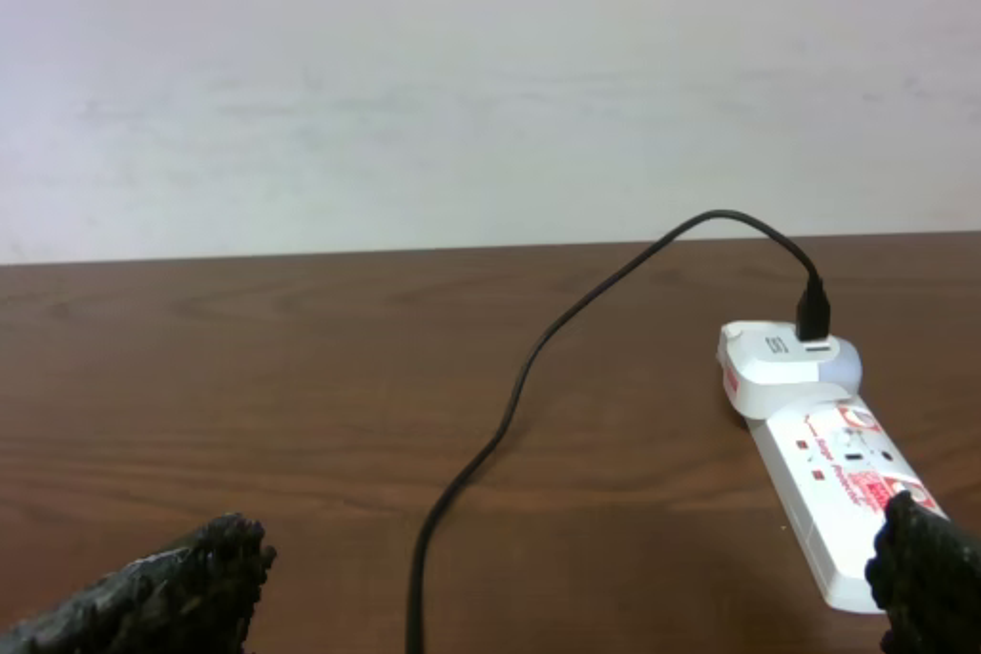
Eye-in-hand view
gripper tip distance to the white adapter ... 250 millimeters
